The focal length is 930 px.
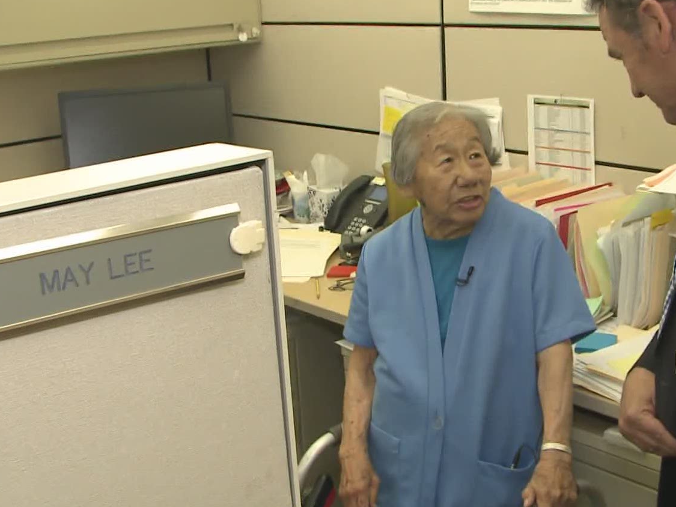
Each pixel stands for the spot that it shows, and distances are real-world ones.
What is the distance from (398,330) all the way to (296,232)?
105 centimetres

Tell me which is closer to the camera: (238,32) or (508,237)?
(508,237)

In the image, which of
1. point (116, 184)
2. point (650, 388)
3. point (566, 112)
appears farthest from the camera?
point (566, 112)

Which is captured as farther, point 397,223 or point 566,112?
point 566,112

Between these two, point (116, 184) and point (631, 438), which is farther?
point (631, 438)

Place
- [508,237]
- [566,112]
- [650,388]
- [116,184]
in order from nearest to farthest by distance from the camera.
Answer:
[116,184] < [650,388] < [508,237] < [566,112]

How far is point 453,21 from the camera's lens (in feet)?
8.10

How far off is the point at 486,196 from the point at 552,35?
664 millimetres

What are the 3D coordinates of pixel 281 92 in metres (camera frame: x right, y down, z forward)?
(-0.19, -0.54, 3.15)

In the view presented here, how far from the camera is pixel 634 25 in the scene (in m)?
1.21

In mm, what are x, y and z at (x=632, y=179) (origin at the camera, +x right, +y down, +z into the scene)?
(678, -170, 2104)

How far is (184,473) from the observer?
19.7 inches

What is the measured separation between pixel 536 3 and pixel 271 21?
3.80 feet

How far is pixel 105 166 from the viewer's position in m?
0.52

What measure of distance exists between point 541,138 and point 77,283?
199 centimetres

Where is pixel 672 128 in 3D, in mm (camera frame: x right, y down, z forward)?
(720, -270, 1961)

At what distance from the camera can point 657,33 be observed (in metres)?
1.19

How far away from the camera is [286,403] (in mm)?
528

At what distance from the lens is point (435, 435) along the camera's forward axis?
1.69 m

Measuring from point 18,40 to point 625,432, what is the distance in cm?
203

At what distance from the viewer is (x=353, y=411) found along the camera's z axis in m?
1.83

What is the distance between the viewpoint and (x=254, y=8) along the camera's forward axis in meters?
3.12

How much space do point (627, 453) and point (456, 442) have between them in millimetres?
303
